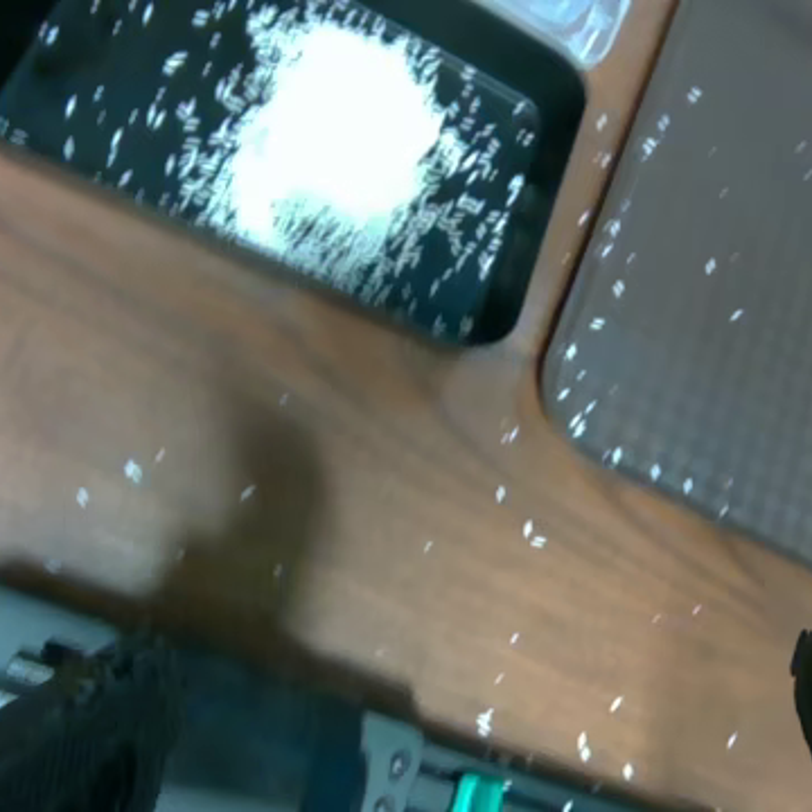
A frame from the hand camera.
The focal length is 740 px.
- the black tray at [32, 55] left/right of gripper: left
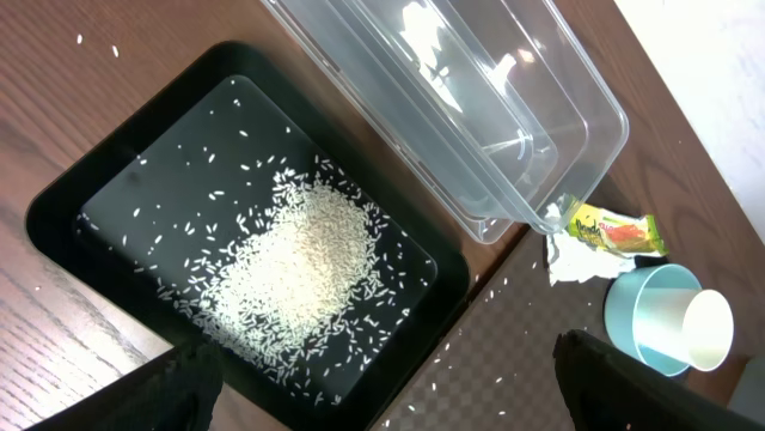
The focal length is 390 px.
- the black tray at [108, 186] left/right of gripper: left
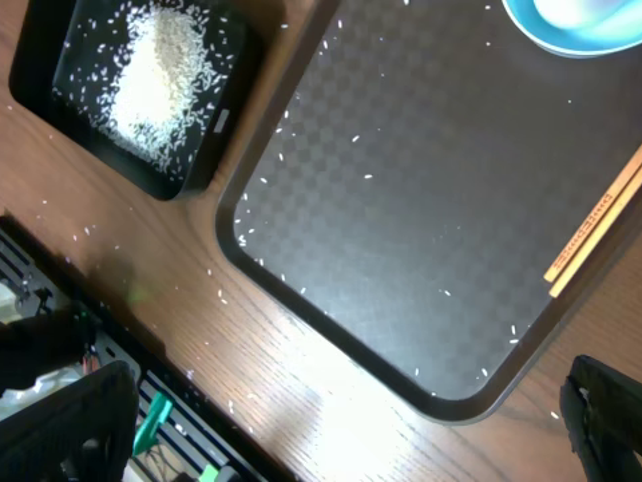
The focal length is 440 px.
- the black tray at [494, 131] left/right of gripper: right
